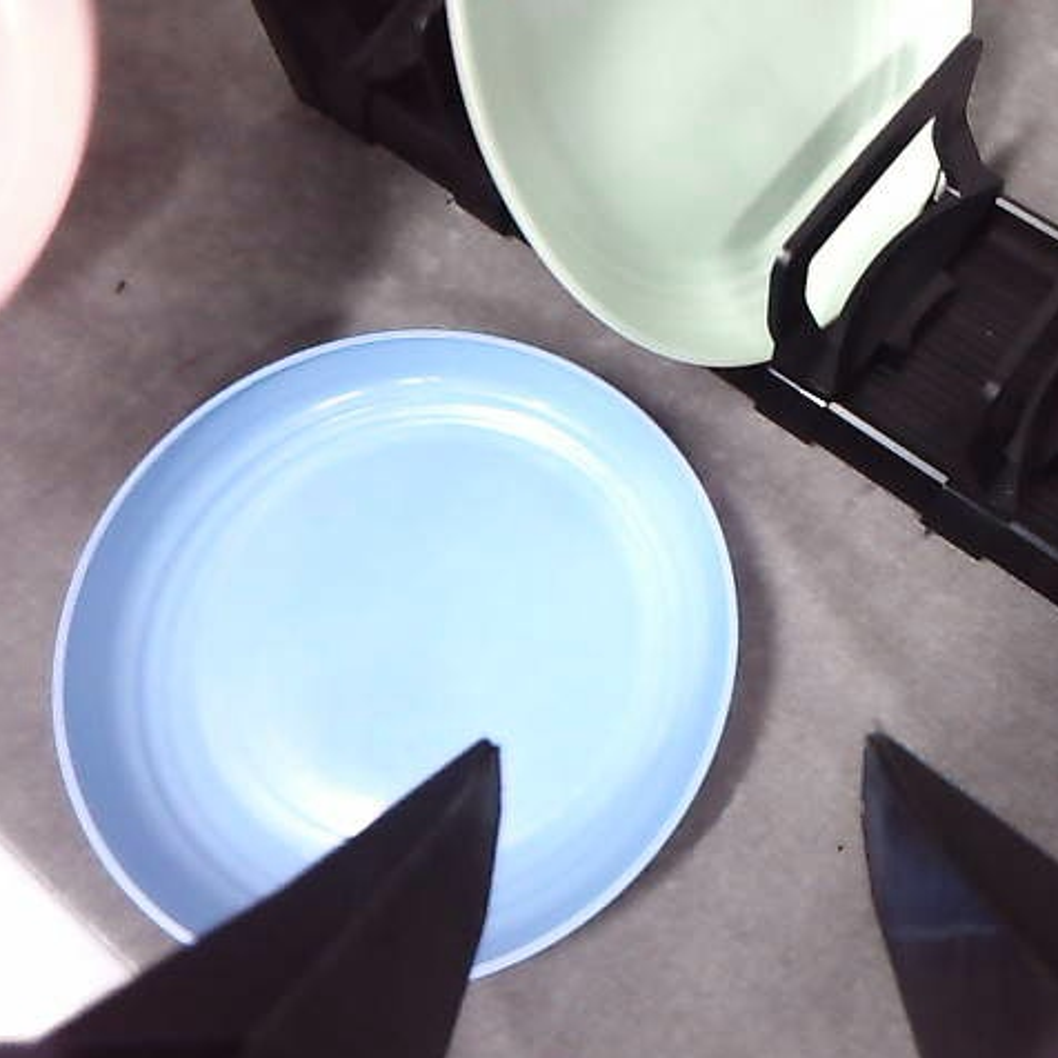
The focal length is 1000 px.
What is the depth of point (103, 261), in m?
0.369
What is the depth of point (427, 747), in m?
0.305
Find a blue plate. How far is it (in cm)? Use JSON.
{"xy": [414, 545], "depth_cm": 32.6}
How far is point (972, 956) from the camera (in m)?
0.085
